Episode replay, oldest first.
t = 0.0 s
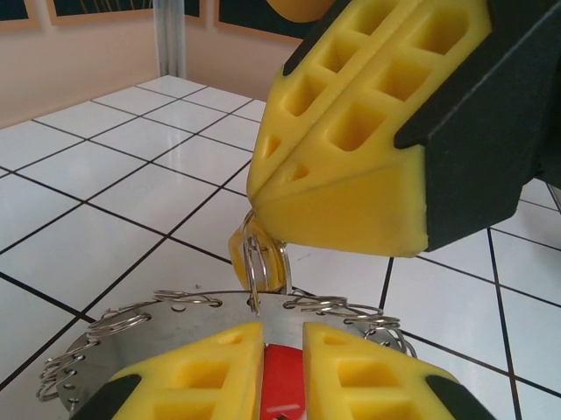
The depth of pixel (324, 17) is 91 mm.
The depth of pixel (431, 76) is 63 mm.
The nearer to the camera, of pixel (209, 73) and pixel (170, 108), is pixel (170, 108).
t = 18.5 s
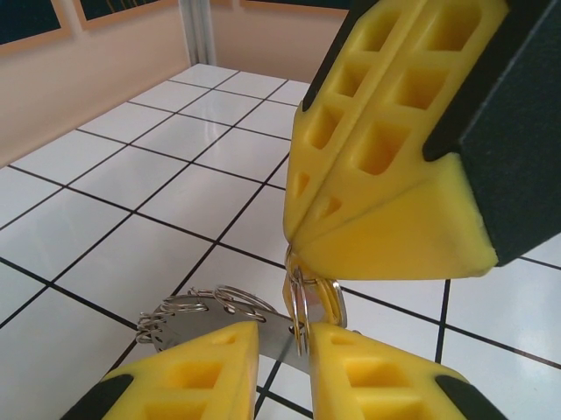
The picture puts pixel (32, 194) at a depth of 374 mm.
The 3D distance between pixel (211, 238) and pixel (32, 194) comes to 215 mm.
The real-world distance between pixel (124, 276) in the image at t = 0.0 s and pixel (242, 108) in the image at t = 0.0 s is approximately 402 mm.
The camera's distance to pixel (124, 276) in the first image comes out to 278 mm.
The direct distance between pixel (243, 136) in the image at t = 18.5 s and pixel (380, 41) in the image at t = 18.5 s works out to 399 mm.
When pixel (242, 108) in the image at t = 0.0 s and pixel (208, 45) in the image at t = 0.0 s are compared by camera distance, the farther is pixel (208, 45) in the image at t = 0.0 s.
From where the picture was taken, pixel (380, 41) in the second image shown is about 82 mm away.
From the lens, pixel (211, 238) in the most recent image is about 326 mm away.
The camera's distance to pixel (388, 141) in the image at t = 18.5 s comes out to 70 mm.
